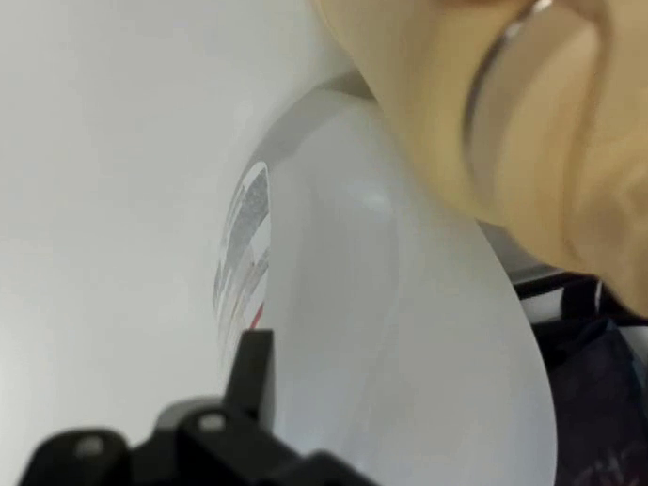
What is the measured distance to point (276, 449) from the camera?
105 mm

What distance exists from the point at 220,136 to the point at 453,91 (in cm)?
23.2

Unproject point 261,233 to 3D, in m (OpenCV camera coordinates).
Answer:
(-0.029, -0.004, 0.322)

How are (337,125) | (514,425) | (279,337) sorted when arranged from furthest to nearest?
1. (337,125)
2. (279,337)
3. (514,425)

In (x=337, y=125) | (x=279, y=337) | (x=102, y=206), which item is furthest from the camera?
(x=102, y=206)

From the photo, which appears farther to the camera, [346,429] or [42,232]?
[42,232]

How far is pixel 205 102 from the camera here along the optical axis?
14.67 inches

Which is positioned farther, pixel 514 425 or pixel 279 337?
pixel 279 337

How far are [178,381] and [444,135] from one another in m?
0.346

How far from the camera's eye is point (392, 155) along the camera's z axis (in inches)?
11.23

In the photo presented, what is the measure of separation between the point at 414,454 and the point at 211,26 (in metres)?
0.238

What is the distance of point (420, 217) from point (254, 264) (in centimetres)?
9.6

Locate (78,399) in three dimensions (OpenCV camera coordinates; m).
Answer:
(-0.168, 0.108, 0.470)

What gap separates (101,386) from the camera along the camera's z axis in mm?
467

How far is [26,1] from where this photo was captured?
1.097 ft

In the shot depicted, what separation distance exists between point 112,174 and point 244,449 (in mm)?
307

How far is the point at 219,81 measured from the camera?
1.206 ft

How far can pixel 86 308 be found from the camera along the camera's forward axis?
43.2cm

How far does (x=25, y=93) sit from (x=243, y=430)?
300mm

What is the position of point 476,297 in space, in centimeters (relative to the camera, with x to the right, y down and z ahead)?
(5.2, 1.9, 23.3)

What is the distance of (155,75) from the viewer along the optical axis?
0.361 metres

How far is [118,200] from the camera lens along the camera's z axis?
39.5 centimetres

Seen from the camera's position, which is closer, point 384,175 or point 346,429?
point 346,429
